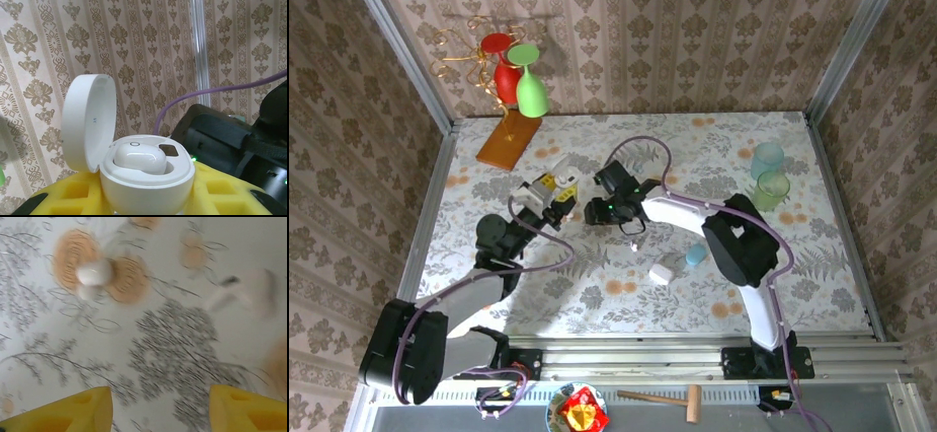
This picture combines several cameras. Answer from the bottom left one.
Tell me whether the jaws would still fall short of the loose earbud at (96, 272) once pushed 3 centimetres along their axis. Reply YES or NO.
YES
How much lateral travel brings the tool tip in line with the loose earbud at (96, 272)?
left 3.5 centimetres
